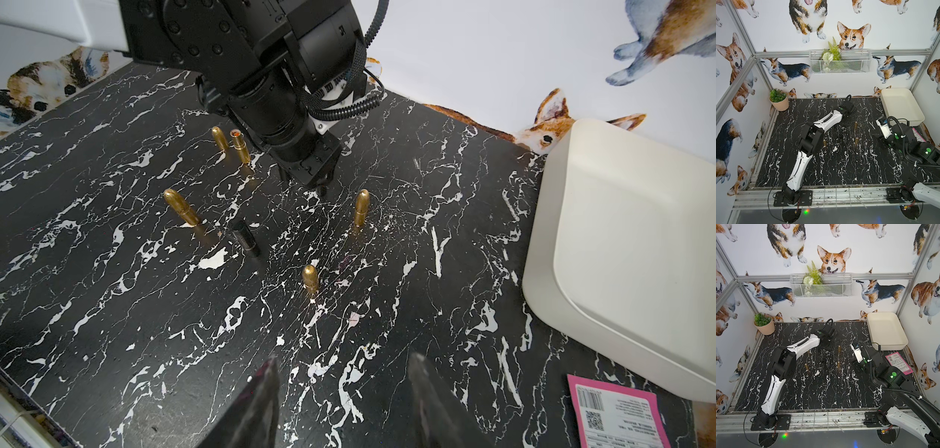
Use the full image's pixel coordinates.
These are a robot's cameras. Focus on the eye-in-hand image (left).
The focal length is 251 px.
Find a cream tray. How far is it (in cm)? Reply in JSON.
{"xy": [620, 233], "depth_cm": 42.4}
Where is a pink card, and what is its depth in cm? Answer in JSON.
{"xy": [616, 416], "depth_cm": 30.4}
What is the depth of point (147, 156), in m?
0.44
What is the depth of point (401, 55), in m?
0.53
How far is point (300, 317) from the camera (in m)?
0.34
